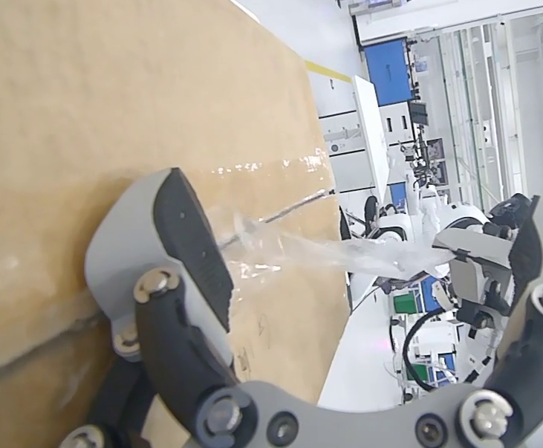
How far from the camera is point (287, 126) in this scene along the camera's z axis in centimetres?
24.3

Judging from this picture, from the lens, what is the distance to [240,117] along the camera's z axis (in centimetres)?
18.4

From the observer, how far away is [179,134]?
13.8 cm

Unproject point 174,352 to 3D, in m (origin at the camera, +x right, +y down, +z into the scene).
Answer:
(-0.019, 0.025, 0.079)

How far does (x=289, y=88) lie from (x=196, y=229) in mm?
180

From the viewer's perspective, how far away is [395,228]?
195.0cm

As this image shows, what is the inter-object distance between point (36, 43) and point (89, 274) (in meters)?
0.06

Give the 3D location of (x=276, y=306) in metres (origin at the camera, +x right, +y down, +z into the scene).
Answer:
(0.004, 0.045, 0.205)

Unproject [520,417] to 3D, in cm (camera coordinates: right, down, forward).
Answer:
(4.4, 3.6, 5.9)

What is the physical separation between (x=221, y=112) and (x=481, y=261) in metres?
0.22

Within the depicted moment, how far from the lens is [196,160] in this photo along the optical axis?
0.15 metres

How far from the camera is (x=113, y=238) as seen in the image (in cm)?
9.4

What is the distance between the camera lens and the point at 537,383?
0.198 ft

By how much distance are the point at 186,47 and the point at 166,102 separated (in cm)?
3.0

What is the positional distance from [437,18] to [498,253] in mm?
7249

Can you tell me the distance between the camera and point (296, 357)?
0.22 metres

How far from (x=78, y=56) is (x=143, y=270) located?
60 millimetres

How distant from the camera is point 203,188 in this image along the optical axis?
5.99 inches
